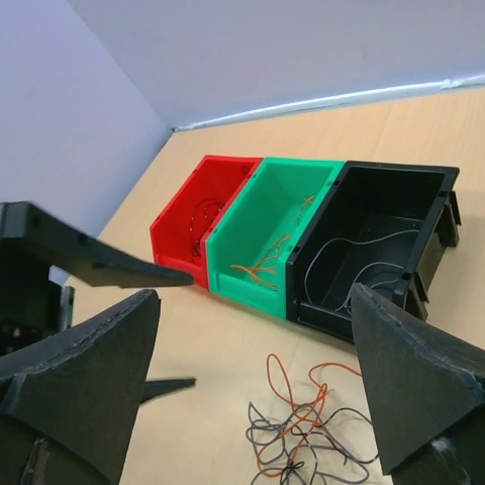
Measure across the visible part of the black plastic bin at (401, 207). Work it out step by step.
Real size ≈ 14.2 cm
Edges: (295, 247), (441, 256)
Size in the image = √((441 − 295)² + (256 − 247)²) = 146 px
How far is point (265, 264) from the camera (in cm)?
50.5
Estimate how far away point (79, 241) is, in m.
0.232
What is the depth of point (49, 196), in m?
0.742
